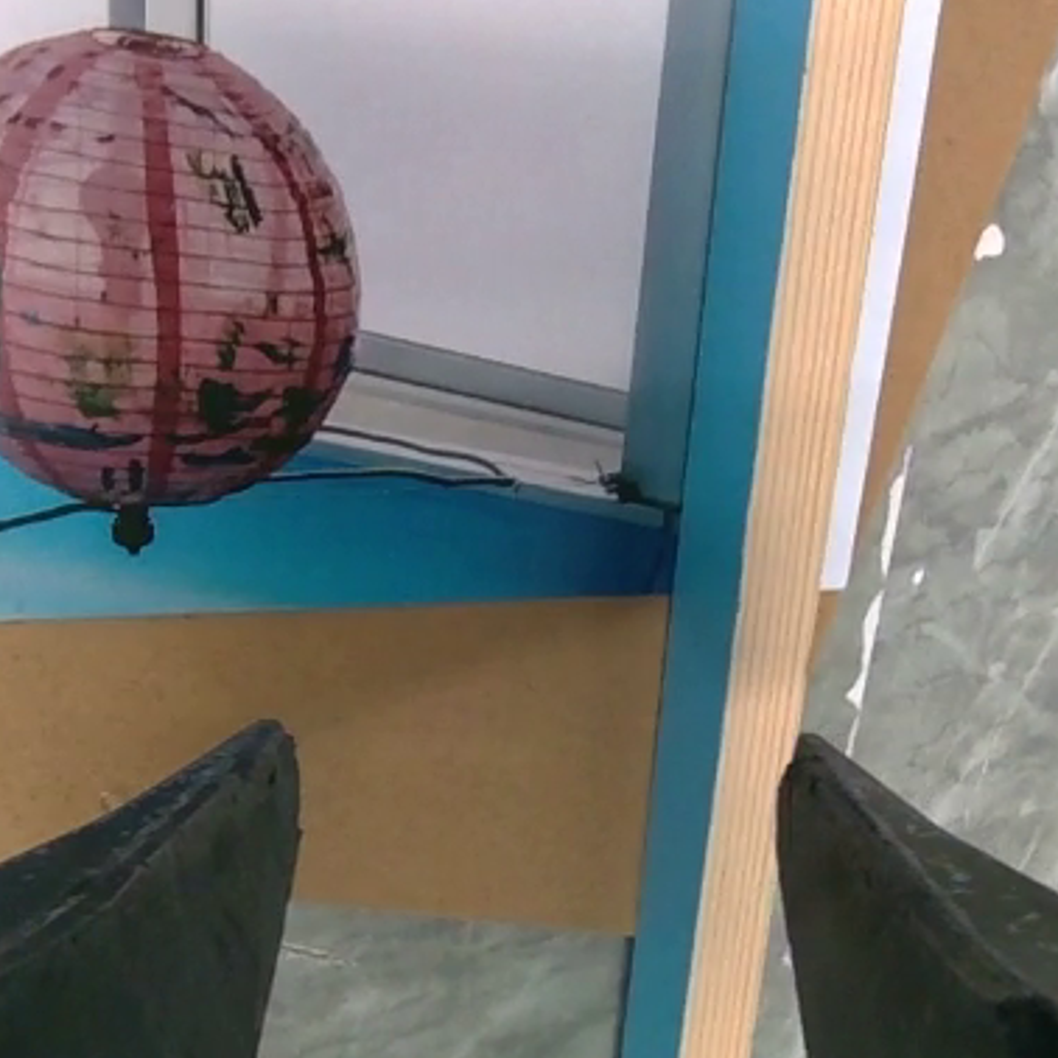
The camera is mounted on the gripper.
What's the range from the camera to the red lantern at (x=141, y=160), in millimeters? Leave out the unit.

152

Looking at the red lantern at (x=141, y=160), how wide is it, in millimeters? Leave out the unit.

45

